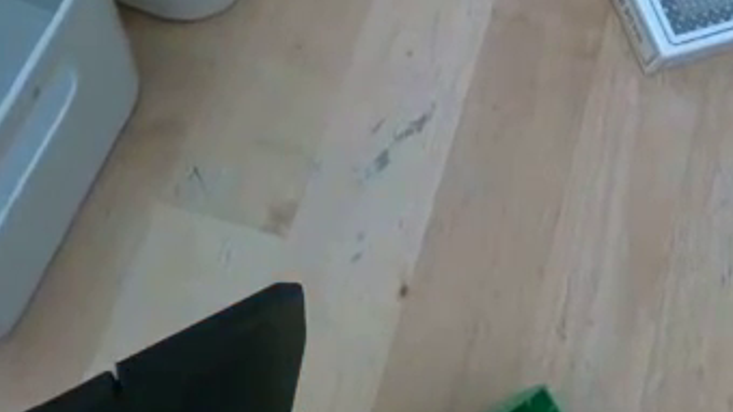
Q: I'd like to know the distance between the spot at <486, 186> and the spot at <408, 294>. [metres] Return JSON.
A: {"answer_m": 0.050}
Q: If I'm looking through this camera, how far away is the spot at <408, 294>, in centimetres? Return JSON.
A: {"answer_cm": 25.2}
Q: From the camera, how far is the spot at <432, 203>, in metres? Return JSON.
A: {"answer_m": 0.260}
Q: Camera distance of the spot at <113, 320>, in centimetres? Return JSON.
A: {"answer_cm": 24.9}
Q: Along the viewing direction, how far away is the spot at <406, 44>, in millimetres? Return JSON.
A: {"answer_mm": 274}
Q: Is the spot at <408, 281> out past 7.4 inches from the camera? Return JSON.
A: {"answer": true}
